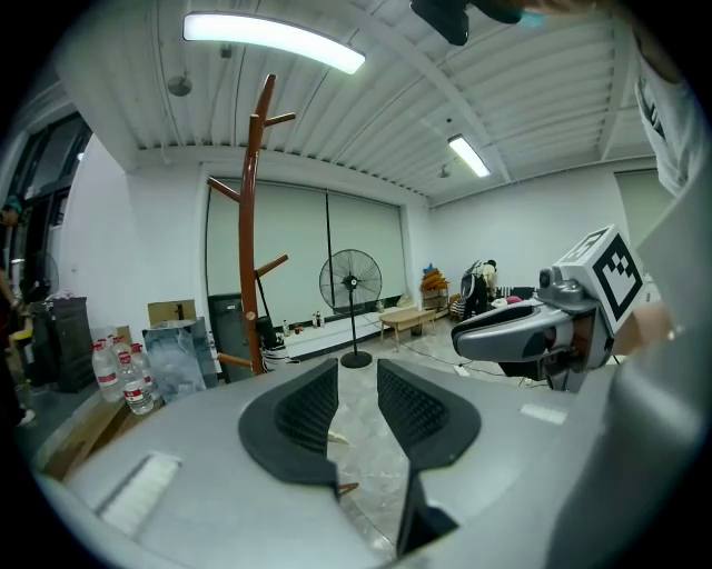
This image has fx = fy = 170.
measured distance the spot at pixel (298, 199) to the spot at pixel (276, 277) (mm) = 1153
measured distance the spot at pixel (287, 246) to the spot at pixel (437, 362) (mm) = 2360
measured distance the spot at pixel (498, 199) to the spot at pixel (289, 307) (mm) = 4024
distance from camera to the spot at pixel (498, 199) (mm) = 2420
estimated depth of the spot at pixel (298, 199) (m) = 2.185
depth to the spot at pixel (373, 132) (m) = 1.649
